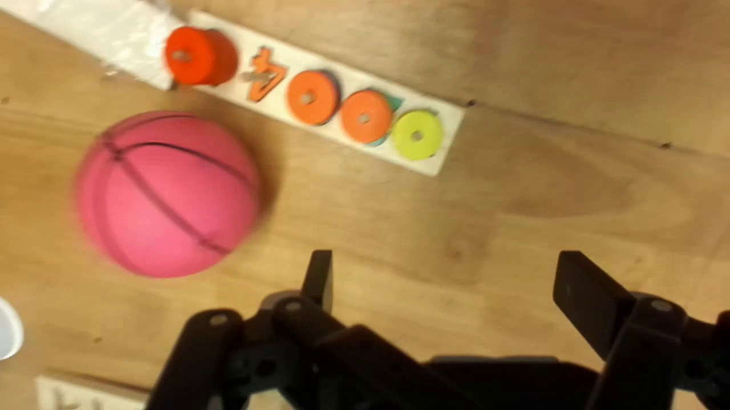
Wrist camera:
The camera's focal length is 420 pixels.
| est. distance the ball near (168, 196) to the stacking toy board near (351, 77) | 0.152m |
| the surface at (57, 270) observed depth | 0.419m |
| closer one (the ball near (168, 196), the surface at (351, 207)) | The ball near (168, 196) |
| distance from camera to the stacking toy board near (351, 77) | 0.310m |
